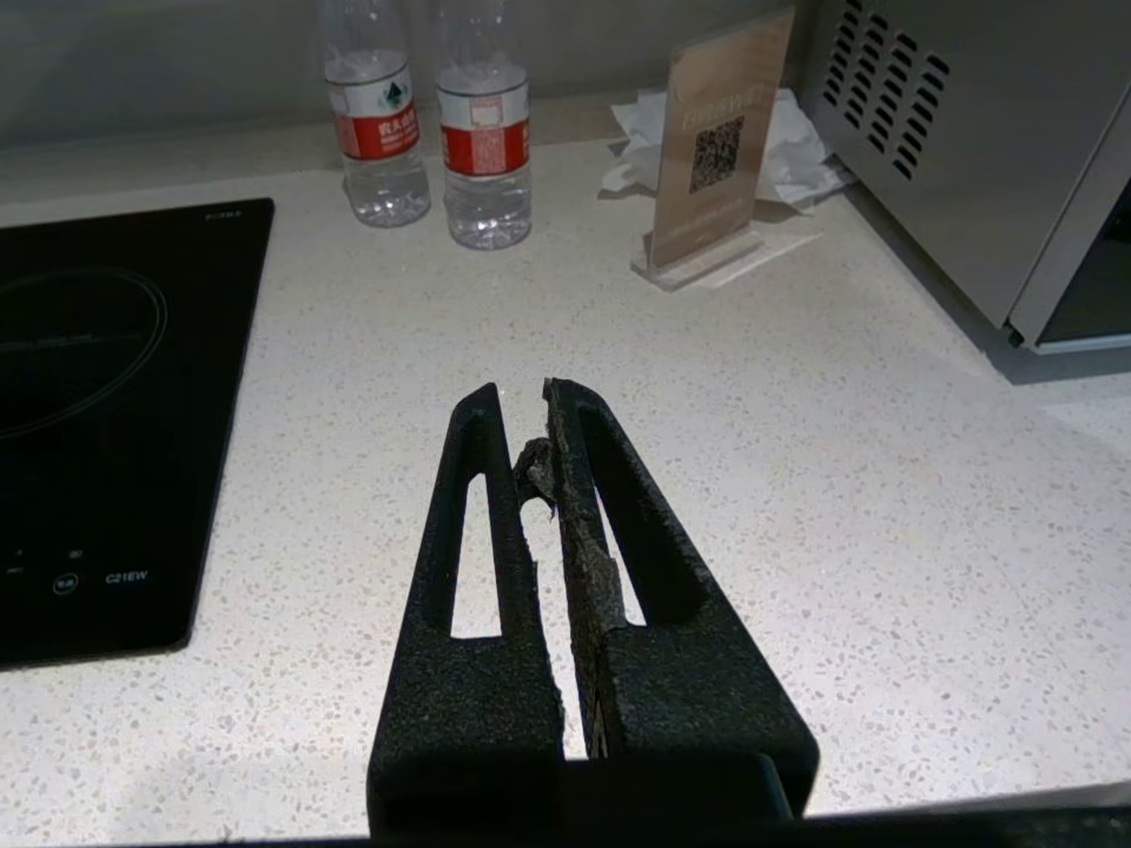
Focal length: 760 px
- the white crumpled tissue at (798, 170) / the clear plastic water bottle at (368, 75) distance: 33.9 centimetres
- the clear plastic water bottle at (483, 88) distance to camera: 50.9 centimetres
